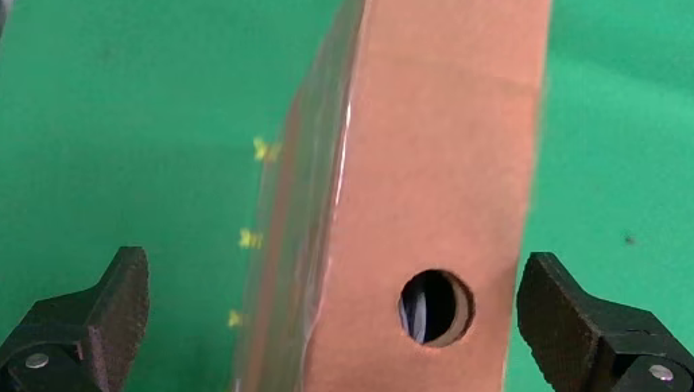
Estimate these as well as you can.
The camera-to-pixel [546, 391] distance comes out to 386 mm.
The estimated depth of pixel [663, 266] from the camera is 409 mm.
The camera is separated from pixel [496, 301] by 137 mm.
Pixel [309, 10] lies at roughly 400 mm from the camera.
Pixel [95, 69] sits 376 mm from the camera.
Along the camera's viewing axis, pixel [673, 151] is 421 mm out.
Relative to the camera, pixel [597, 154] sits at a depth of 413 mm.
